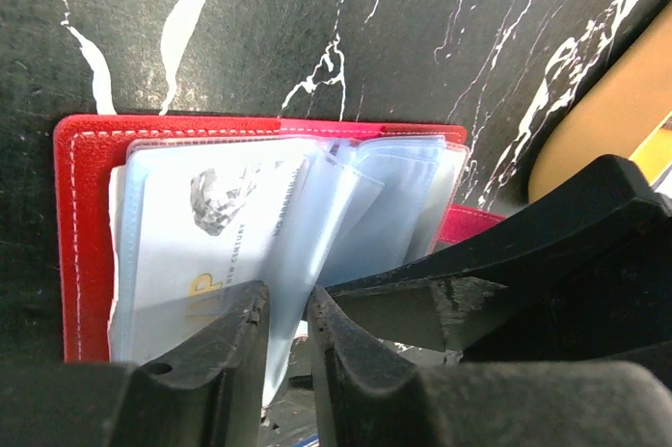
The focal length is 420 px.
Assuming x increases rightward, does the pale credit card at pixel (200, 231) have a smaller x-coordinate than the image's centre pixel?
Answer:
yes
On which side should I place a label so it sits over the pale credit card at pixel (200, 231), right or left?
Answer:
left
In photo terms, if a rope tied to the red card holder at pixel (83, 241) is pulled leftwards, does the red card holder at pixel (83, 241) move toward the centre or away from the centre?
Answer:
away from the centre
